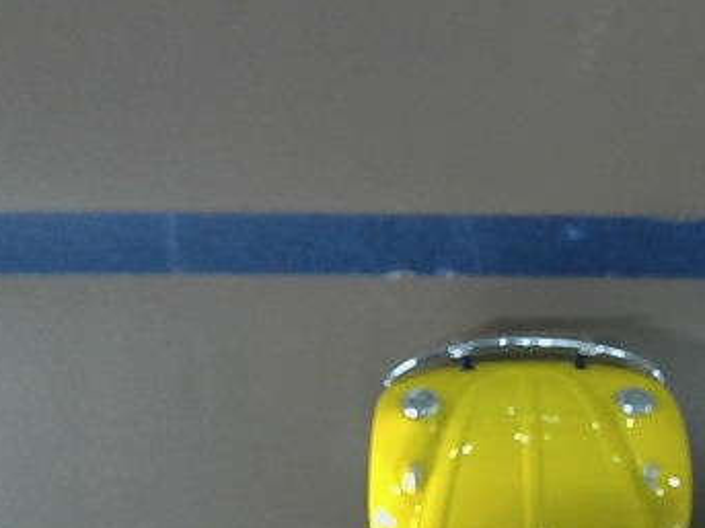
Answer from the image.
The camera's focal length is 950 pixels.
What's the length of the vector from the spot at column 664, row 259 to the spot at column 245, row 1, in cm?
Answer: ~7.8 centimetres
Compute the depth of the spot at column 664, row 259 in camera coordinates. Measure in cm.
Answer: ~15.1 centimetres
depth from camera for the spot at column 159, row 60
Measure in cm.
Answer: ~15.7 centimetres
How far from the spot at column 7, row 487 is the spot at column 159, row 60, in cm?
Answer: ~7.5 centimetres
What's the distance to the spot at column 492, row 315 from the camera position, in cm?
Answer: ~15.4 centimetres
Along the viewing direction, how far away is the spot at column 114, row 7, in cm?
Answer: ~15.7 centimetres
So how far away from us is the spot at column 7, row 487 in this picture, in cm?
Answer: ~16.3 centimetres
